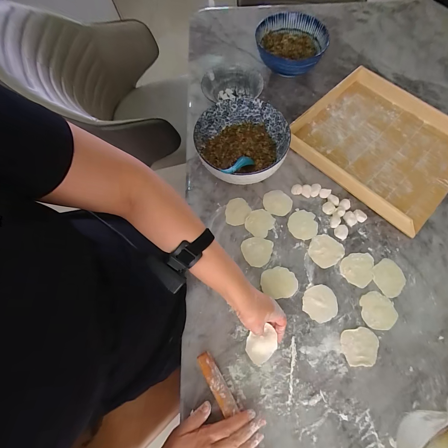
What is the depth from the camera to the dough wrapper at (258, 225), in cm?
54.2
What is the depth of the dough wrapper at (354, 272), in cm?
50.6
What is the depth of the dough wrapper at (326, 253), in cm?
51.8
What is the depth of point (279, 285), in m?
0.493
